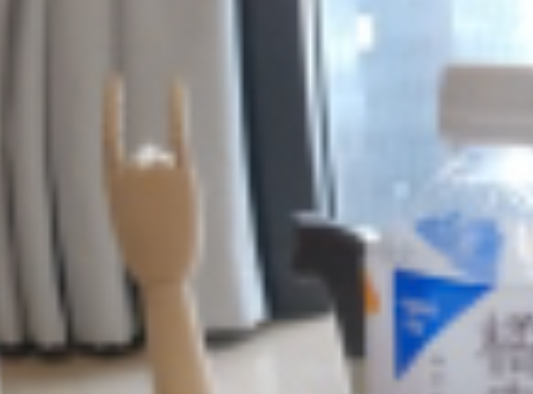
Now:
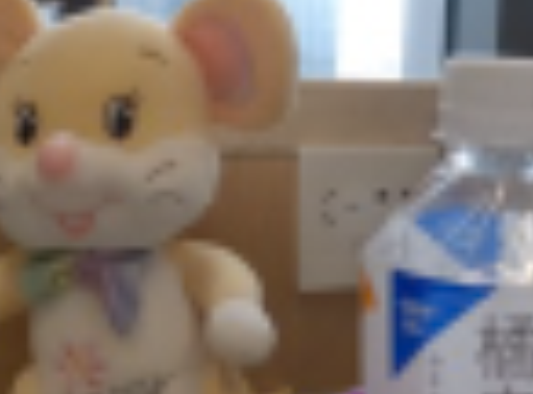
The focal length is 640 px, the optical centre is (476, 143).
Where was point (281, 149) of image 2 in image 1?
out of view
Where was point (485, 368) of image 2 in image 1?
moved
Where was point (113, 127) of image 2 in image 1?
out of view
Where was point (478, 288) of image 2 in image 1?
moved
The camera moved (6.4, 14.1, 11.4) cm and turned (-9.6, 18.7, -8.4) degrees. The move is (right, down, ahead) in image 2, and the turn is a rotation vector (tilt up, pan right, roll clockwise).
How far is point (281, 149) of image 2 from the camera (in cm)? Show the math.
Match in image 1: out of view, so can't triangulate
Depth by eye ≈ 35.1 cm
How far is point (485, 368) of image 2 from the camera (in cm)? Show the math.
Match in image 1: it moved, so can't triangulate
Depth by eye ≈ 12.4 cm
